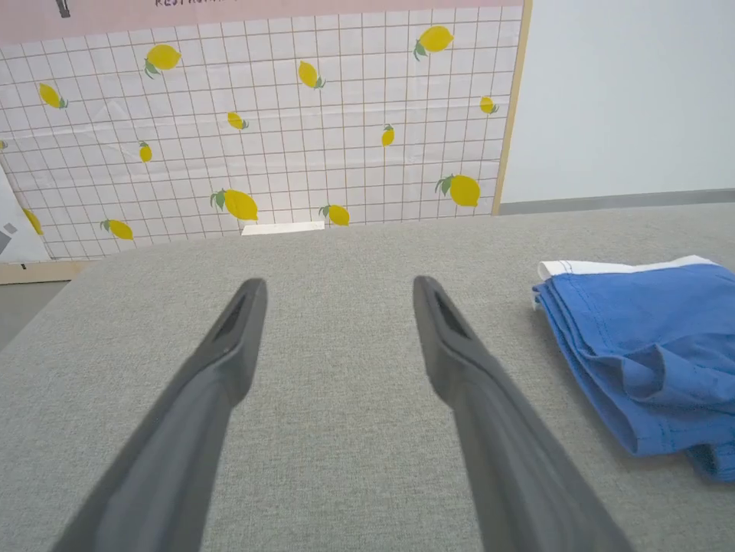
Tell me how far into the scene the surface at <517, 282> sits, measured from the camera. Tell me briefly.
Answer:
The surface at <517, 282> has a depth from the camera of 363 mm.
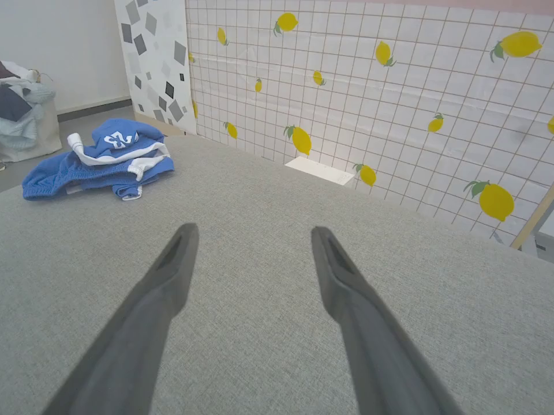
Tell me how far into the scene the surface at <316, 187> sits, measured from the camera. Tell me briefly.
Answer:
The surface at <316, 187> has a depth from the camera of 446 mm.
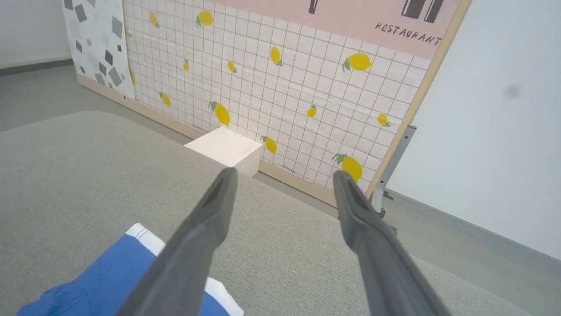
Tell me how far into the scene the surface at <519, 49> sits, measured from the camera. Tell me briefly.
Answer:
The surface at <519, 49> has a depth from the camera of 687 mm.
